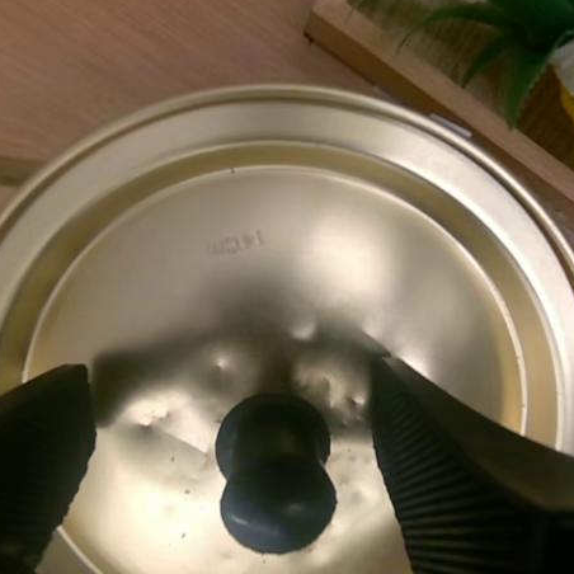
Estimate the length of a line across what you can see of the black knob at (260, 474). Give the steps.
Actual size ≈ 2.2 cm
Edge pixels: (225, 478), (325, 468)
Apparent size = √((325 − 225)² + (478 − 468)²) = 100 px
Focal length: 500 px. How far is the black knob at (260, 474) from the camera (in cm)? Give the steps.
Depth = focal length × actual size ÷ apparent size = 500 × 2.2 ÷ 100 = 11.0 cm
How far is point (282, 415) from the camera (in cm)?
12.5
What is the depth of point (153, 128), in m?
0.112
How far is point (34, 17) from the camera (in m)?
0.172
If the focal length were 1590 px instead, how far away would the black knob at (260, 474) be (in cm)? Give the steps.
Depth = focal length × actual size ÷ apparent size = 1590 × 2.2 ÷ 100 = 35.0 cm
